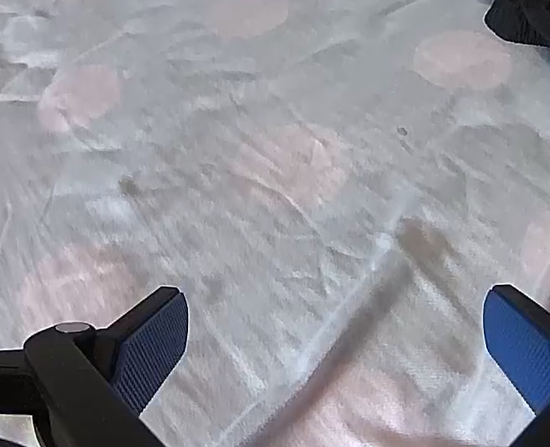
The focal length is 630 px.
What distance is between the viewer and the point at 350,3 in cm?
48.8

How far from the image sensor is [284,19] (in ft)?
1.574

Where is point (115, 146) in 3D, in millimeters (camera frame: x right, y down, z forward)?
(-107, -49, 408)

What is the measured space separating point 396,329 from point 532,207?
10.8cm

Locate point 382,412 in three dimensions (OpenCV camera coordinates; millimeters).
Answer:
(46, 85, 269)

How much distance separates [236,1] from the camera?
507 mm

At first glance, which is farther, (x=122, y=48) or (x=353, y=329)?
(x=122, y=48)

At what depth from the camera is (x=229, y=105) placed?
1.380ft

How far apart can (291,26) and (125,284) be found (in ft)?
0.827

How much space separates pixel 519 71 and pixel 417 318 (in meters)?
0.213

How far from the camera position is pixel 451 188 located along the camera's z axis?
0.344 metres

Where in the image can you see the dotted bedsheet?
(134, 125)

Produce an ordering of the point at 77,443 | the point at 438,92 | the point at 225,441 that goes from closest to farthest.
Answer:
the point at 77,443, the point at 225,441, the point at 438,92

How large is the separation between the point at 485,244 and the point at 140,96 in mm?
263

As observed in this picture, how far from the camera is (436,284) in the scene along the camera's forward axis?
0.305m

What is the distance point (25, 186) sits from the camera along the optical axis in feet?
1.295

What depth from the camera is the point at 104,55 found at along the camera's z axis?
480 millimetres

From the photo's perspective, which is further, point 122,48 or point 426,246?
point 122,48
